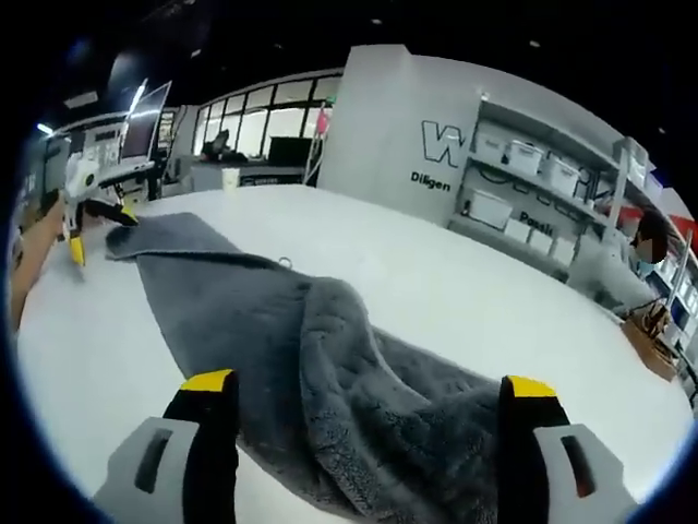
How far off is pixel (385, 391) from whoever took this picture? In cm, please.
16
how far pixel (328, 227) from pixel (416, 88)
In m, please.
2.55
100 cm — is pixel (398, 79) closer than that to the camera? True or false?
False
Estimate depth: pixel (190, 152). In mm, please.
4564
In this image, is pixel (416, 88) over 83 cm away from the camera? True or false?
True
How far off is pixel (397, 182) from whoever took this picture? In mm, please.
2506
